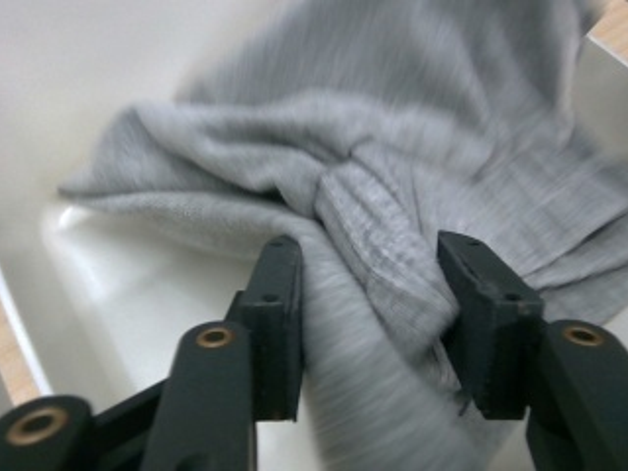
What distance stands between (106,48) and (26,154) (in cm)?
5.4

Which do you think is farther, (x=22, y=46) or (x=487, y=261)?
(x=22, y=46)

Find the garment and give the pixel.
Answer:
[393,148]

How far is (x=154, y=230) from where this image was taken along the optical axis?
0.196 metres

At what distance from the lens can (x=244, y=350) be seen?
0.215ft

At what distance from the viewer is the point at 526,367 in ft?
0.236

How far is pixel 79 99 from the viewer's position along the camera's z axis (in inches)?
7.09

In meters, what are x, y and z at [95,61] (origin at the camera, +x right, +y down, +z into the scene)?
(-0.087, -0.070, 0.175)

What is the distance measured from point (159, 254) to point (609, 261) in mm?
181

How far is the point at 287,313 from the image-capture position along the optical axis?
0.249 ft

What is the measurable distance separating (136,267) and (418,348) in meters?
0.146

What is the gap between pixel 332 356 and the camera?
0.267 ft

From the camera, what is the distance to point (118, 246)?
193mm

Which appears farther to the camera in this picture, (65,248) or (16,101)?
(65,248)

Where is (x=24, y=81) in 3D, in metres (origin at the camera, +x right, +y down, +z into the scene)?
(-0.107, -0.057, 0.163)

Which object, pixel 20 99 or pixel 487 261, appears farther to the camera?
pixel 20 99

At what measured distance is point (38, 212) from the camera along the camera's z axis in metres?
0.191

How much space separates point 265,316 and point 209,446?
0.028 meters
